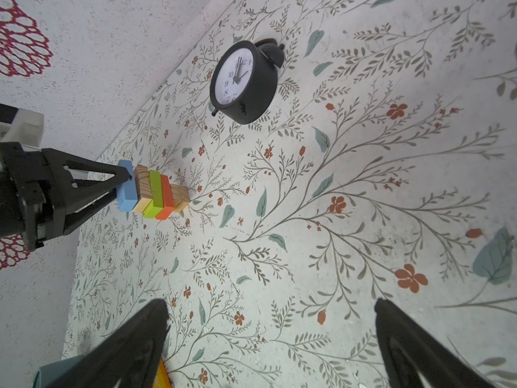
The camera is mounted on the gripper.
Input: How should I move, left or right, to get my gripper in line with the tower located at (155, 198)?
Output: Going by the photo, left.
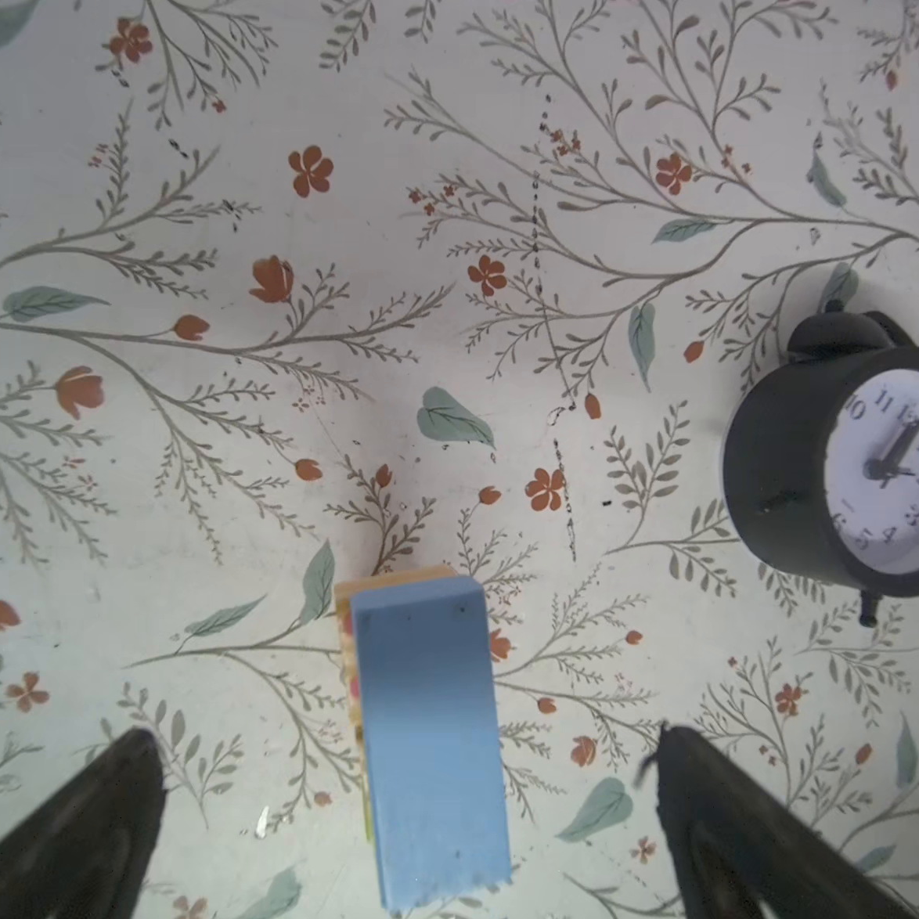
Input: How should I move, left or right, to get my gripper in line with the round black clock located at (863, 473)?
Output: Going by the photo, right.
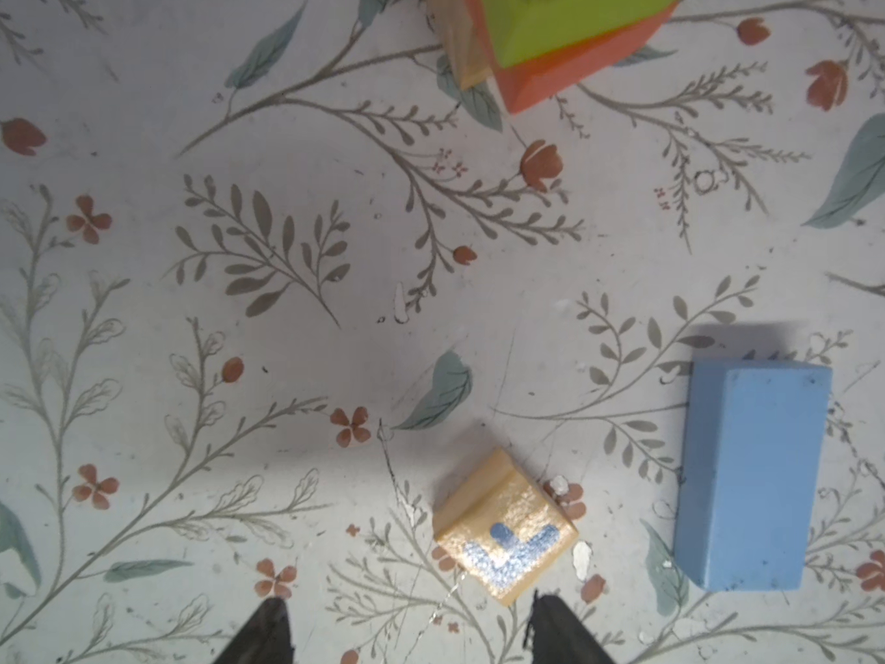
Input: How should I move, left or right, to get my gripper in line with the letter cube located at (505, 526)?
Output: Going by the photo, right.
